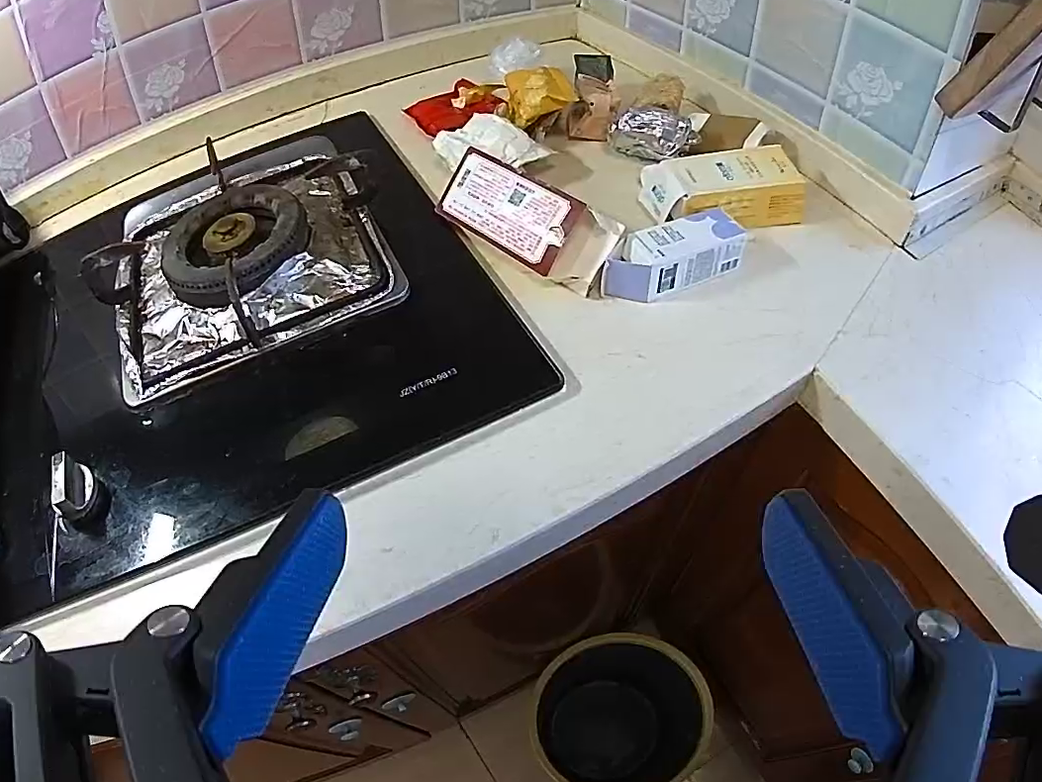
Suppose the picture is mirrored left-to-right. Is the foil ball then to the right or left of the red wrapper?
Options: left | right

left

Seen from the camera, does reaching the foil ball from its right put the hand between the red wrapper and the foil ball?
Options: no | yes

no

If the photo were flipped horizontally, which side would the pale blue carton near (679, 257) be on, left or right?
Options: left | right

left

